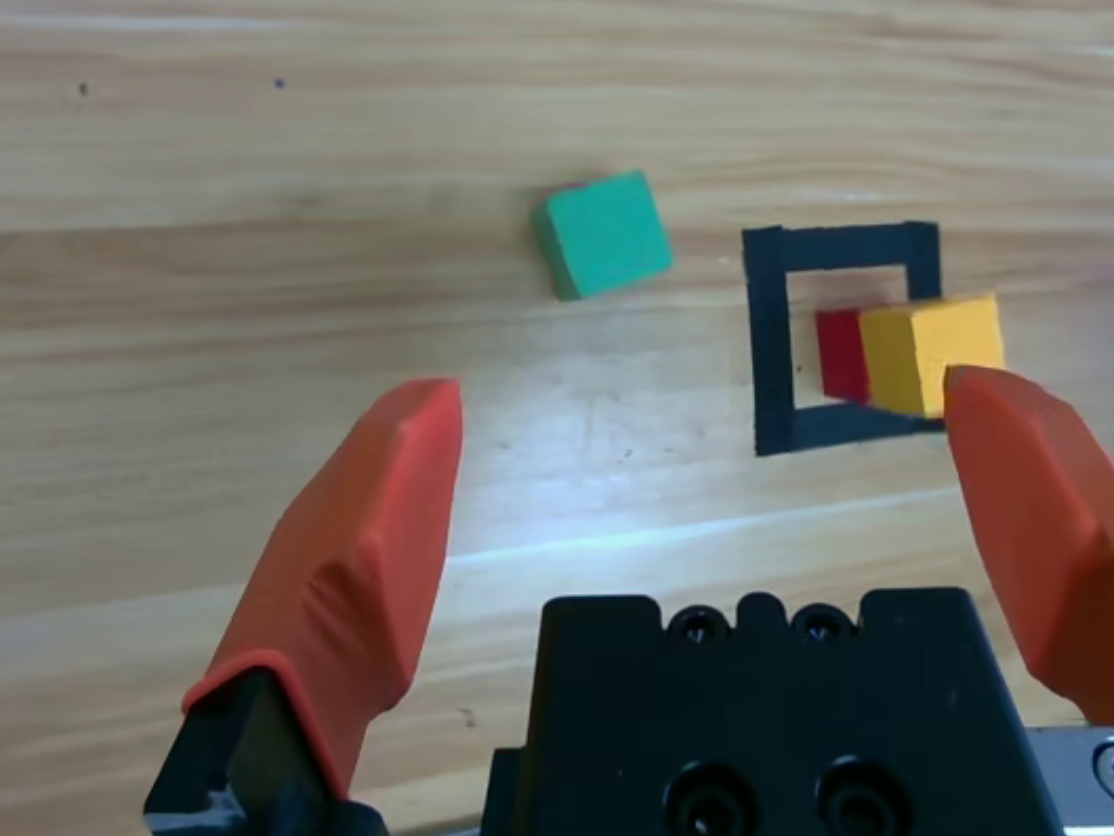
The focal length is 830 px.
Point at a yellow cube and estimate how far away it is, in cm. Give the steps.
Pixel: (915, 341)
Opposite edges: (867, 367), (1003, 351)
Size in pixels = sqrt((1003 - 867)^2 + (367 - 351)^2) = 137 px
True size: about 5.2 cm
Depth = focal length * true size / size in pixels = 830 * 5.2 / 137 = 31.5 cm
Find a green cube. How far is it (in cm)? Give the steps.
Pixel: (602, 234)
Opposite edges: (585, 186), (618, 287)
Size in pixels = sqrt((618 - 585)^2 + (287 - 186)^2) = 106 px
True size: about 4.1 cm
Depth = focal length * true size / size in pixels = 830 * 4.1 / 106 = 32.1 cm
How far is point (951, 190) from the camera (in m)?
0.403
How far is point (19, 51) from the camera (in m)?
0.296
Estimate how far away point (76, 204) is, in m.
0.303
